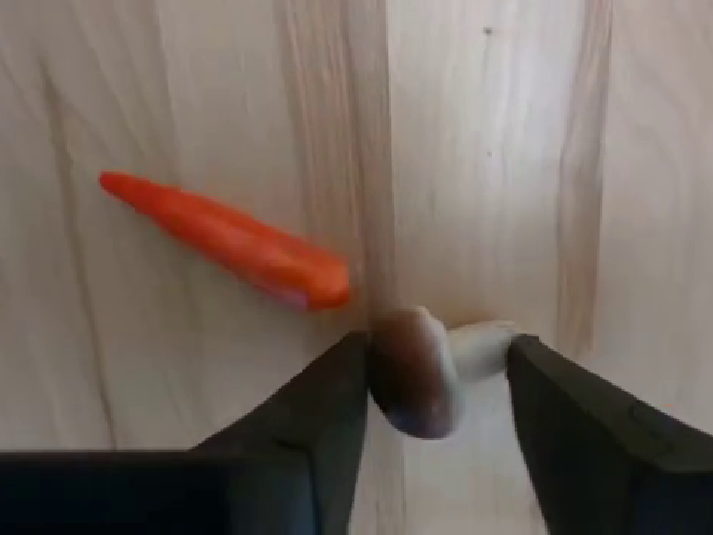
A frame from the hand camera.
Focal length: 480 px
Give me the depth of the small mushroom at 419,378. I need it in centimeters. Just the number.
9.8

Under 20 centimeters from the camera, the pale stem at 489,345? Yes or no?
Yes

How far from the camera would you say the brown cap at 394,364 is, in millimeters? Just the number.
99

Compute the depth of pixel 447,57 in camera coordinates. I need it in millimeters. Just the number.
98

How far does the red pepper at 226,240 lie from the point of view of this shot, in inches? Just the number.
4.0

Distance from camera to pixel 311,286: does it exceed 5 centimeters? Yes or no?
Yes

